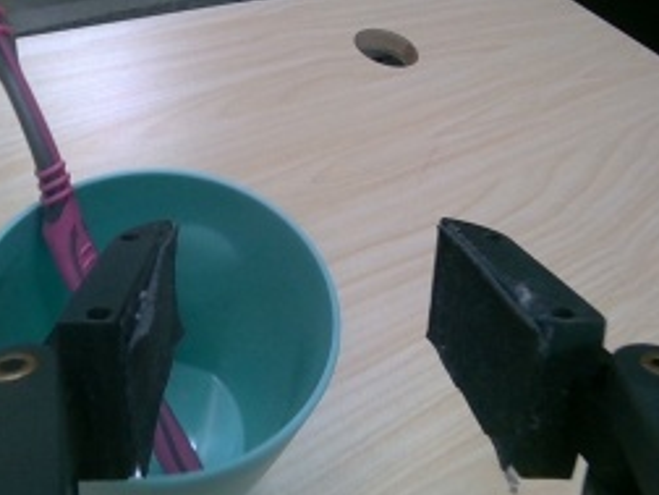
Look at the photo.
Depth reading at the pink toothbrush seen at x=30, y=121 in millimeters? Leave out the unit.
130
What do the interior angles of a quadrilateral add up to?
The interior angles of a quadrilateral add up to 360 degrees.
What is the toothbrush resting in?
a teal cup
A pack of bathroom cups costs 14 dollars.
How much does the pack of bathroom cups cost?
14 dollars
What distance is pixel x=312, y=113 from the camera at in millimeters? Leave out the unit.
356
The teal mug seen at x=220, y=294 — depth in millimeters? Leave out the unit.
186
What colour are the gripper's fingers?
black
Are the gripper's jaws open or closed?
open
